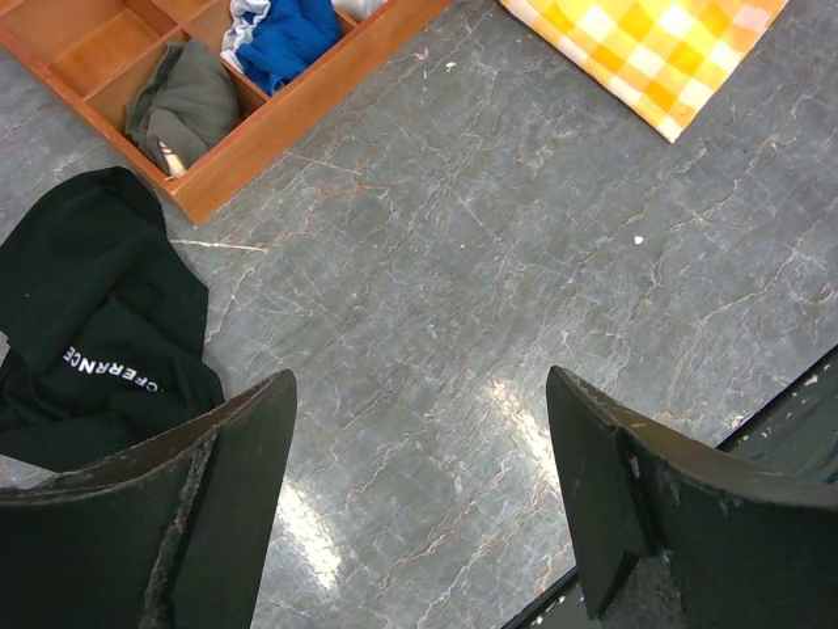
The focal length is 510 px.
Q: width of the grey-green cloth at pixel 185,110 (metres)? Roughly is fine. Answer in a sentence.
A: The grey-green cloth at pixel 185,110 measures 0.08 m across.
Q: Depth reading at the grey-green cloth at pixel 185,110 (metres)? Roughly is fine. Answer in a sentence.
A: The grey-green cloth at pixel 185,110 appears at a camera distance of 0.33 m.
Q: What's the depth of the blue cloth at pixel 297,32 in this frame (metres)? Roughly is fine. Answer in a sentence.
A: The scene depth at the blue cloth at pixel 297,32 is 0.34 m.
